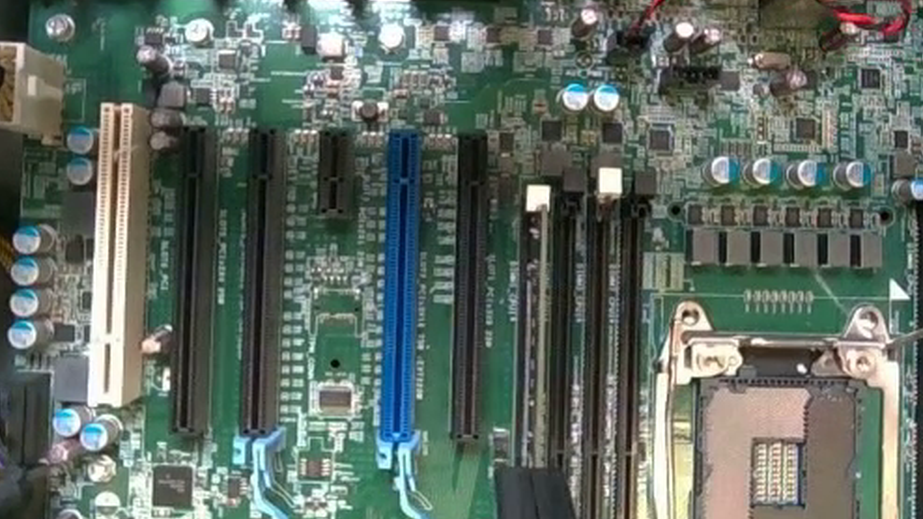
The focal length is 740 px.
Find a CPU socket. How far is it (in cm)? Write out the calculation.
Location: (781, 462)
Edge pixels: (694, 452), (899, 452)
Size in the image = 899 - 694 = 205 px
Physical size ≈ 6.5 cm
Distance = focal length × physical size / size in the image = 740 × 6.5 / 205 = 23.5 cm
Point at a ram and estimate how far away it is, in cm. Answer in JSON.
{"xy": [533, 318], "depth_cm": 22.3}
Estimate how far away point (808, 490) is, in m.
0.223
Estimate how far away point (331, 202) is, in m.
0.215
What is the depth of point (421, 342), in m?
0.223
